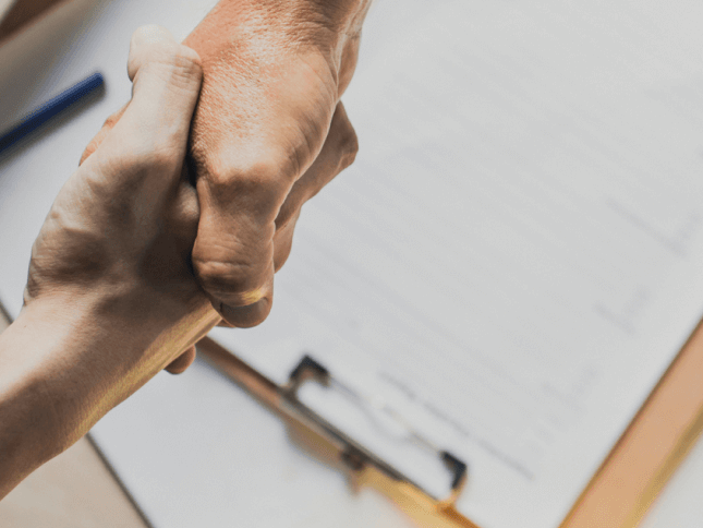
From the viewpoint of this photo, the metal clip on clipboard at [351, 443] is 16.7 in away.
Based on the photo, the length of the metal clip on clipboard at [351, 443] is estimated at 3.5 in.
